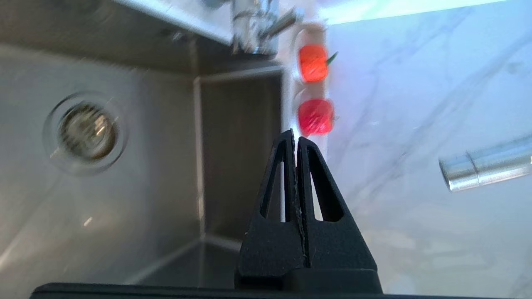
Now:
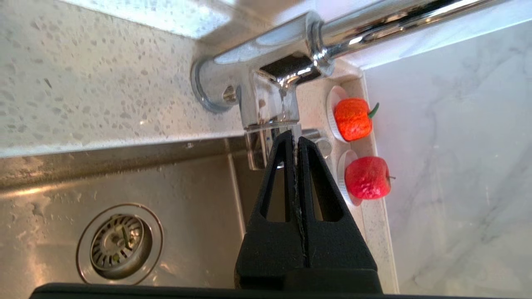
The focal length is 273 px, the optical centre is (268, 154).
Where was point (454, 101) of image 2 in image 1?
[394, 63]
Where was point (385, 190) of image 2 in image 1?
[328, 128]
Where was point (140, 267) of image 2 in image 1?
[104, 156]
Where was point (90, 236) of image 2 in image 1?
[61, 114]
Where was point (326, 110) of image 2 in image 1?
[292, 48]
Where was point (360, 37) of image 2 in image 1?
out of view
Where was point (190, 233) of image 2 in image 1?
[153, 139]
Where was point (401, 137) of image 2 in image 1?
[349, 88]
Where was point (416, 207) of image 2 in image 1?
[349, 148]
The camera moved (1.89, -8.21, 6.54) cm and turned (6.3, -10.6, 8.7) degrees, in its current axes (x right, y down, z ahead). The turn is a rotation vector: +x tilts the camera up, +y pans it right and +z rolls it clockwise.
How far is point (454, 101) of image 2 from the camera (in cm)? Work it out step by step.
Same point in image 1: (394, 63)
Lens distortion: small
Without the rotation = (394, 63) rotated by (-6.3, 10.6, -8.7) degrees = (441, 65)
Parallax in y = 65 - 101 = -36 px
Pixels from centre = 65 - 154 = -89 px
Depth = (focal length × move down - pixels from centre × move ahead) / parallax = (273 × (-8.21) - (-89) × 6.54) / (-36) = (-2241.33 - (-582.06)) / (-36) = -1659.27 / (-36) = 46.1 cm
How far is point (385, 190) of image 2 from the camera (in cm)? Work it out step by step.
Same point in image 1: (328, 128)
Lens distortion: small
Without the rotation = (328, 128) rotated by (-6.3, 10.6, -8.7) degrees = (380, 144)
Parallax in y = 144 - 190 = -46 px
Pixels from centre = 144 - 154 = -10 px
Depth = (focal length × move down - pixels from centre × move ahead) / parallax = (273 × (-8.21) - (-10) × 6.54) / (-46) = (-2241.33 - (-65.4)) / (-46) = -2175.93 / (-46) = 47.3 cm
